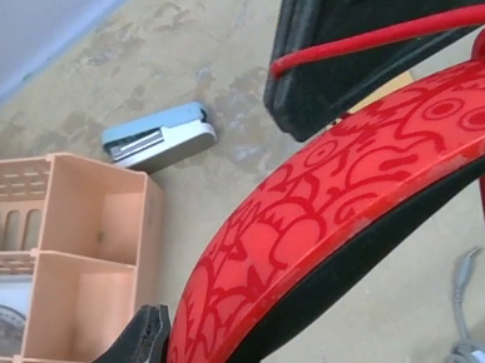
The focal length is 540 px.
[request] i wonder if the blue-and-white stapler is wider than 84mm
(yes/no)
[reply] No.
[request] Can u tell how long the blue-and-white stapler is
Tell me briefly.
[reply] The longest visible dimension of the blue-and-white stapler is 98mm.
